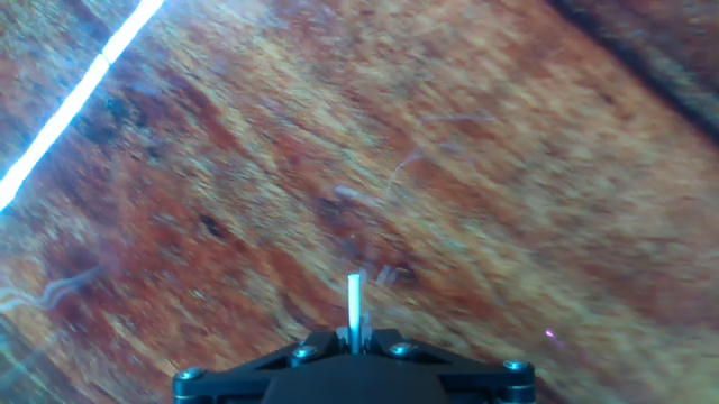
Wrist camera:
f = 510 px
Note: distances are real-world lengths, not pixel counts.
Operator: Say how far the point at (x=355, y=49) is from the point at (x=474, y=54).
Robot: 2.5 inches
Operator: Please estimate how far the point at (x=216, y=126) lies from the point at (x=670, y=56).
Robot: 9.6 inches
Operator: what is distance of the point at (x=355, y=49) to the camera
Robot: 10.9 inches
Operator: How much is the distance from the point at (x=124, y=63) to the point at (x=561, y=228)?
Robot: 10.3 inches
Operator: The point at (x=648, y=321) — depth?
Robot: 10.9 inches
